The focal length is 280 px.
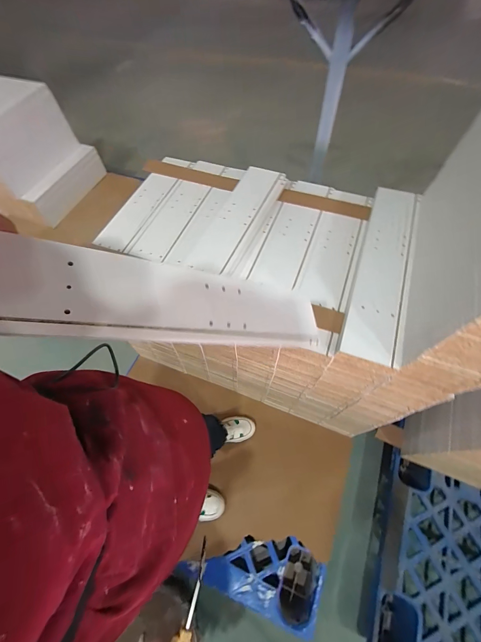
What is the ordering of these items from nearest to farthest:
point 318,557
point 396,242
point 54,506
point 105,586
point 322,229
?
point 54,506 → point 105,586 → point 396,242 → point 322,229 → point 318,557

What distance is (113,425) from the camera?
314 mm

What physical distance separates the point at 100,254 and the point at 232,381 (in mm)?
777

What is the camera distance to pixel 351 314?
632 mm

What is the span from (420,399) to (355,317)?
0.787 ft

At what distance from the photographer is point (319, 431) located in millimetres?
1045

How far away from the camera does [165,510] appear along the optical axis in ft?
1.19

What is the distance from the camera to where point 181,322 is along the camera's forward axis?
1.309 feet

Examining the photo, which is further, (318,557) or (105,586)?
(318,557)

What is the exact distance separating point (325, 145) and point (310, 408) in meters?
1.04

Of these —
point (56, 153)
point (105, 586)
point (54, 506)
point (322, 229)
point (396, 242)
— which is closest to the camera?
point (54, 506)

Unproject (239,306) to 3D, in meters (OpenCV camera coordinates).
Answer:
(-0.001, -0.024, 0.478)

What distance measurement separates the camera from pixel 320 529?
2.940 ft

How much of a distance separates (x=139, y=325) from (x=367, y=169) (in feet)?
6.89

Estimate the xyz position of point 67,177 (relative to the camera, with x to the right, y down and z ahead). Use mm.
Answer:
(-956, -795, 1552)

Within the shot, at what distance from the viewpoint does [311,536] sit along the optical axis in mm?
903

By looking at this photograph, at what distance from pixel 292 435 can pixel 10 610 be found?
3.350 ft

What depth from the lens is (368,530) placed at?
1039 millimetres

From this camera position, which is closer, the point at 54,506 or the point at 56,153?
the point at 54,506

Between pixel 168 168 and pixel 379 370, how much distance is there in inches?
35.16

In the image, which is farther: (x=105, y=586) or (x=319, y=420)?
(x=319, y=420)

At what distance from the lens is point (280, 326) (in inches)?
20.22

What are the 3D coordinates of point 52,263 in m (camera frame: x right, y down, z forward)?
(-0.224, -0.069, 0.334)
